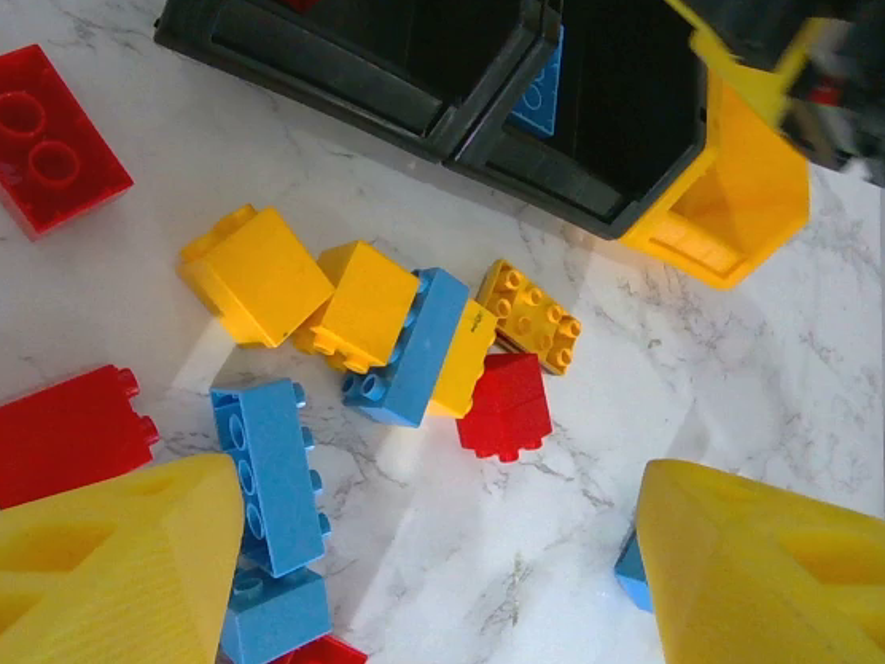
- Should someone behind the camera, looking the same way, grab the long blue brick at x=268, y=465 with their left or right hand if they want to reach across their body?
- right
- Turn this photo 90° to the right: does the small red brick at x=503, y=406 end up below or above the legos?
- below
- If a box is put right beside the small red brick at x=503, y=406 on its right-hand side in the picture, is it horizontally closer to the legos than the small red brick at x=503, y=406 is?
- no
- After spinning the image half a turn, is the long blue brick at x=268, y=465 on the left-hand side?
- no
